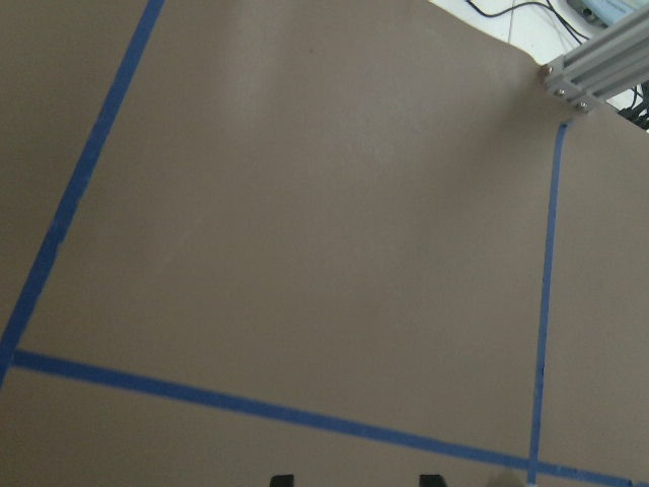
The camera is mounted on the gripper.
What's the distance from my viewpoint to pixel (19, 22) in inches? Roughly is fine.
12
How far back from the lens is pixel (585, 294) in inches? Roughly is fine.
18
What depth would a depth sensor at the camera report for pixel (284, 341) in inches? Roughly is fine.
13
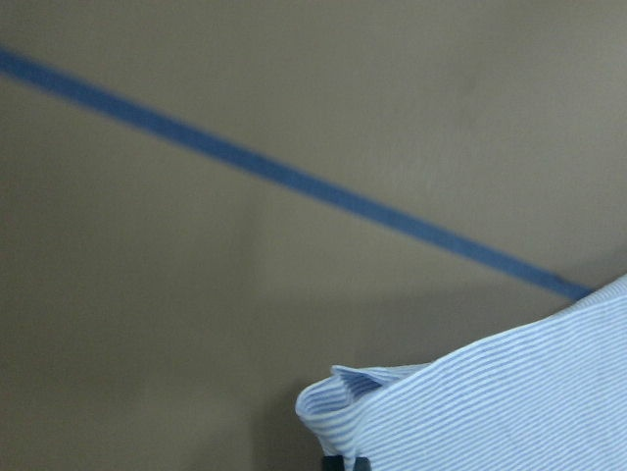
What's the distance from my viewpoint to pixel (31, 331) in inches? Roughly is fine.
7
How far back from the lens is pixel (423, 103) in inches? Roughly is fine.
9
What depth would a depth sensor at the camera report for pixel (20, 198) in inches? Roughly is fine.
7
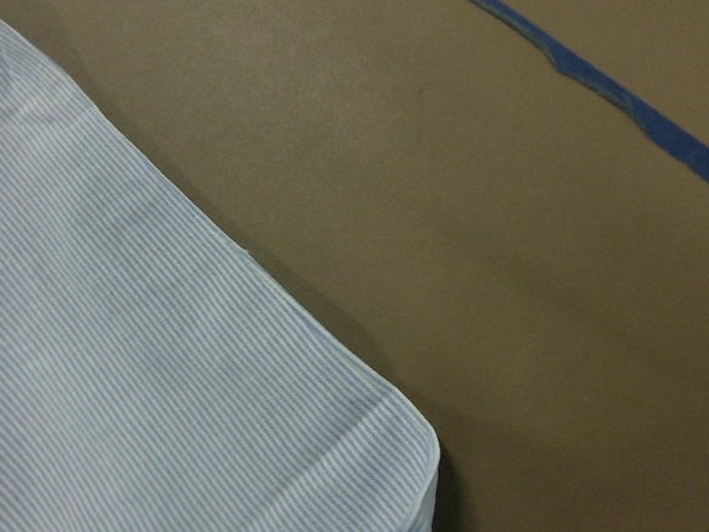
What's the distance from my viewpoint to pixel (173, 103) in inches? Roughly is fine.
10
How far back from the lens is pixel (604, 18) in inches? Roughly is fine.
8
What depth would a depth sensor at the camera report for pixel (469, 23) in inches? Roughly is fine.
9
